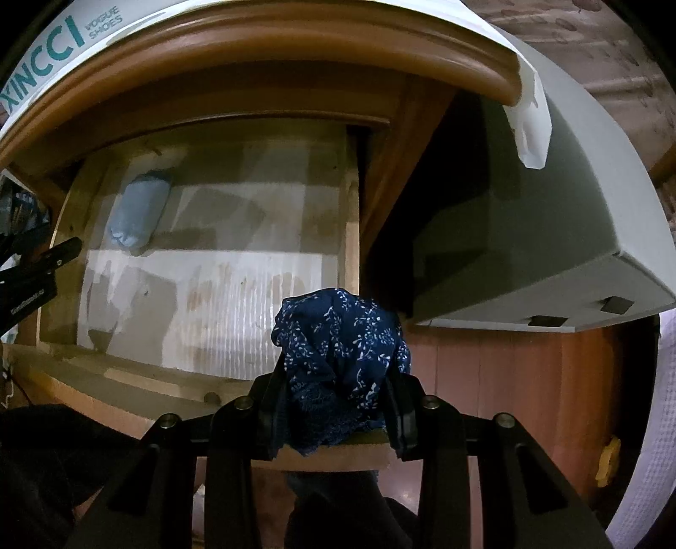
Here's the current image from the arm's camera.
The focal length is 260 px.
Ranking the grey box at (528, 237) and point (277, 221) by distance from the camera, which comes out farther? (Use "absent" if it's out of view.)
point (277, 221)
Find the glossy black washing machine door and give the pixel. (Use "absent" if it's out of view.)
absent
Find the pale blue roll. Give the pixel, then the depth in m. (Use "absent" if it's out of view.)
(137, 211), 0.209 meters
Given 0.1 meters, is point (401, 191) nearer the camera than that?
no
